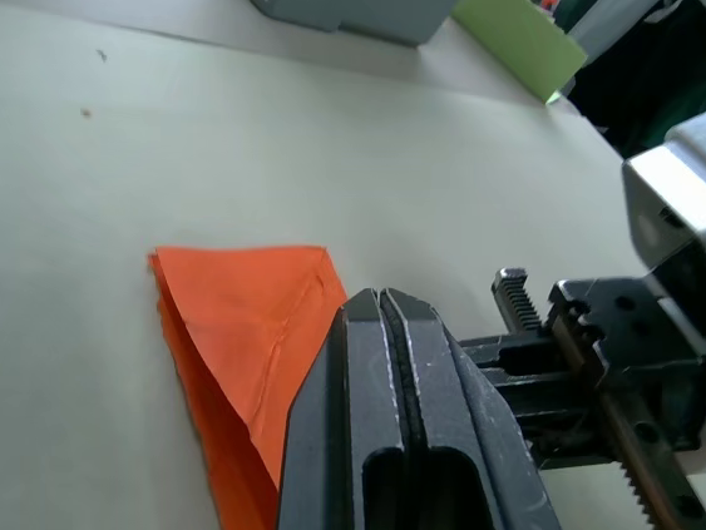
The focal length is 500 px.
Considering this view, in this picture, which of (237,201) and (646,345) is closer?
(646,345)

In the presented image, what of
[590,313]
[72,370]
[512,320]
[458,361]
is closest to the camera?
[458,361]

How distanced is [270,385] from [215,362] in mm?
18

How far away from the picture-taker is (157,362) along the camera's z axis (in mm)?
133

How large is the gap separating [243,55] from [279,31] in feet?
0.18

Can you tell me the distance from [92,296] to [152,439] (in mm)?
45

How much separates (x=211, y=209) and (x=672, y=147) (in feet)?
0.48

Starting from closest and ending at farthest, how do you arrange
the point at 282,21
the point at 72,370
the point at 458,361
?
the point at 458,361 < the point at 72,370 < the point at 282,21

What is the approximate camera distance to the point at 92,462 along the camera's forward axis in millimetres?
111

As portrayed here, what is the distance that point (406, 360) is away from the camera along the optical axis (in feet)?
0.23

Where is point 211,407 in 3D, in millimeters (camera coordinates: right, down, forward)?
(-40, 40, 137)

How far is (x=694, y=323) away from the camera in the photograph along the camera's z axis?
0.466ft

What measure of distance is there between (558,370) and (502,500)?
0.364 feet

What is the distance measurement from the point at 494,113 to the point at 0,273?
0.41m

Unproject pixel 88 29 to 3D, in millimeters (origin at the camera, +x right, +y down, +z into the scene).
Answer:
(-113, -101, 208)

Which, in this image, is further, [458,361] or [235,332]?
[235,332]

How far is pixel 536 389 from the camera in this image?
148mm

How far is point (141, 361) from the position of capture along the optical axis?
131mm

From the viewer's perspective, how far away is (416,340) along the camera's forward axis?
74 millimetres

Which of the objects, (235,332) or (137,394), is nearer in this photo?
(137,394)

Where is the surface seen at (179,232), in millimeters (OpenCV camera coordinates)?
(-59, -11, 166)

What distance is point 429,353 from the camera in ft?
0.24

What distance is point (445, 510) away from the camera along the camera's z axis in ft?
0.21
